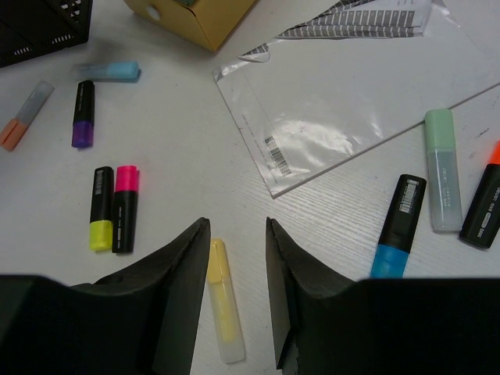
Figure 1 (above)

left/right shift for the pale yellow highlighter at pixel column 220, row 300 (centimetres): 2.3 left
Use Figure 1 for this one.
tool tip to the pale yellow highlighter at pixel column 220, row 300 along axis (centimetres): 2.5
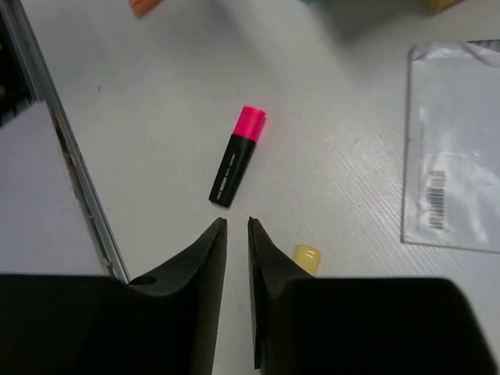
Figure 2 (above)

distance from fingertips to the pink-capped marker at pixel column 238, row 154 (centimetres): 16.9
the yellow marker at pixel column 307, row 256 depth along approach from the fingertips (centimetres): 4.7
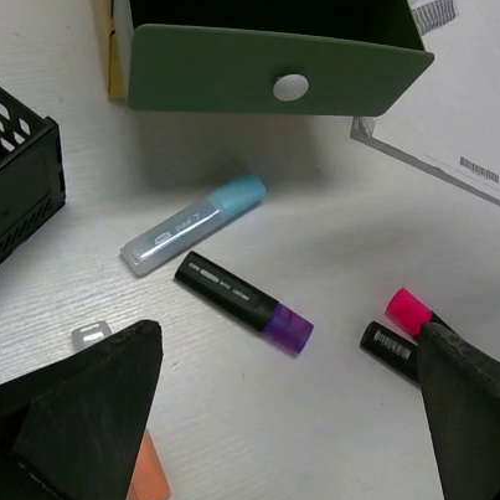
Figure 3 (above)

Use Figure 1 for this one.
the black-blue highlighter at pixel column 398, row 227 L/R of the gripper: right
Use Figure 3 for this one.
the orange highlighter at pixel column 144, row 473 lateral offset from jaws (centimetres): 8.9 left
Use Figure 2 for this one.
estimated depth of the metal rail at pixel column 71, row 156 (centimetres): 39.3
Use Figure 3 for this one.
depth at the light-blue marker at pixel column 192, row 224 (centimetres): 34.6
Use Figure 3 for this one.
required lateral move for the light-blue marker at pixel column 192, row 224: left
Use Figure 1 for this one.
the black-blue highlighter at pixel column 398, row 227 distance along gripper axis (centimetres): 6.9
